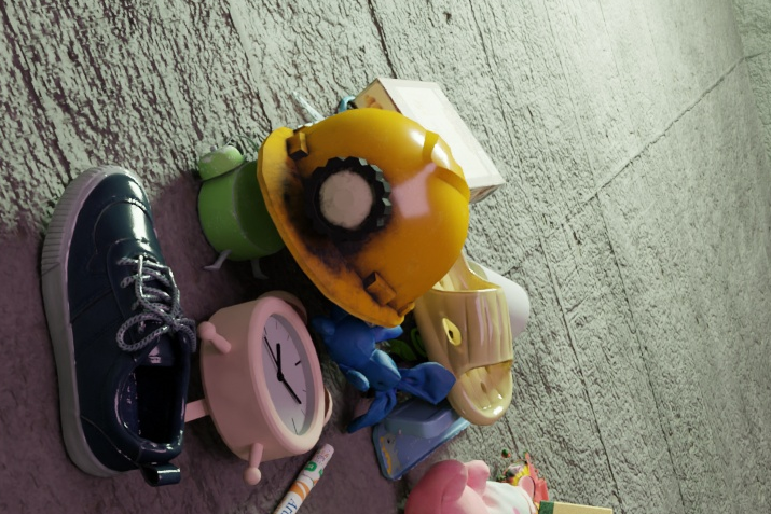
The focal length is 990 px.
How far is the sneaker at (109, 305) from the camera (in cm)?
69.8
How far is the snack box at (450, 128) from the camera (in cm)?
106.3
